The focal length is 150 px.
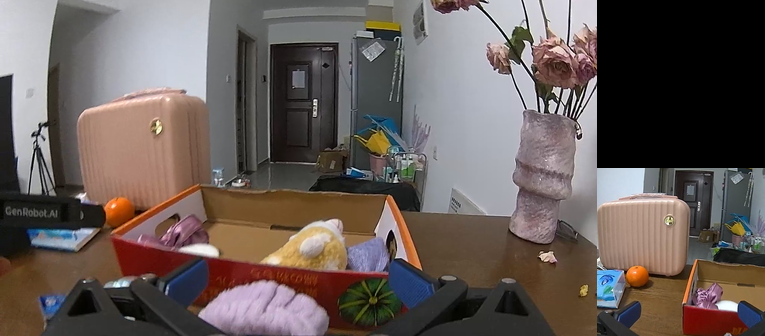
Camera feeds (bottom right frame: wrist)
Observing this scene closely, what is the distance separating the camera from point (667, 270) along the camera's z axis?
451 mm

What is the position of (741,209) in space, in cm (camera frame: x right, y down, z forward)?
(116.8, -84.5, 271.9)

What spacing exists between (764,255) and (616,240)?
1.084 meters

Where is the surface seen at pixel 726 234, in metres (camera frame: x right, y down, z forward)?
(0.892, -0.355, 2.923)

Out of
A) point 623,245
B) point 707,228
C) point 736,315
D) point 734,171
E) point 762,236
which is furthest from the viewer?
point 707,228

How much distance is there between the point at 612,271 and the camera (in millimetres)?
357

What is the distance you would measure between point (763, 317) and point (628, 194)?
2872 millimetres

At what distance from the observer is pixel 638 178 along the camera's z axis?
7.939 ft

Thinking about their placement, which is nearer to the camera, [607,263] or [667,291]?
[667,291]

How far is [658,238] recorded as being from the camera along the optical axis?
0.427 metres

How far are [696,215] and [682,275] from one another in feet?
14.275

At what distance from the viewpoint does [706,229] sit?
176.13 inches

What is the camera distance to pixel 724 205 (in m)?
2.774

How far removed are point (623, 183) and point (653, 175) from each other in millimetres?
699

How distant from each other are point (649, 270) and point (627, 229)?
0.469 ft

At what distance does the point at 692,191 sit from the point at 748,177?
2.219m

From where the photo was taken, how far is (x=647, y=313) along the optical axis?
30.3cm

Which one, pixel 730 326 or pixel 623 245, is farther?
pixel 623 245

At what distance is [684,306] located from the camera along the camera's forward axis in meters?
0.226

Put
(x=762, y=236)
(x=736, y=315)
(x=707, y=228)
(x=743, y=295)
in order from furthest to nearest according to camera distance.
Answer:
(x=707, y=228) > (x=762, y=236) > (x=743, y=295) > (x=736, y=315)

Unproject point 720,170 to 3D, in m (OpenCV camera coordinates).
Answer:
(1.168, -2.517, 4.027)

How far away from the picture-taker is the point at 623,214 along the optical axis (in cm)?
41.8
